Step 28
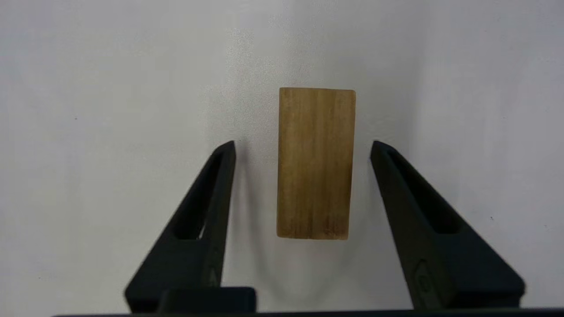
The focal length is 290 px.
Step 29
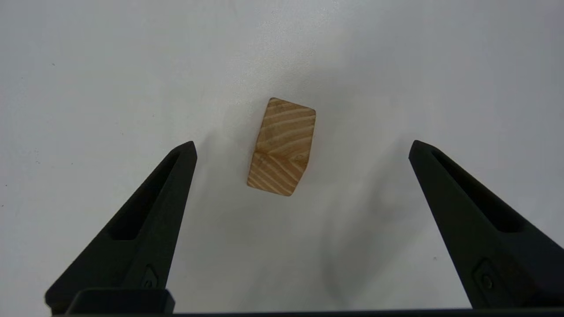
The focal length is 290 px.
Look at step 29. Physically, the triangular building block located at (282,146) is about 4.8cm in length.
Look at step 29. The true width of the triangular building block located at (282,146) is 2.5cm.
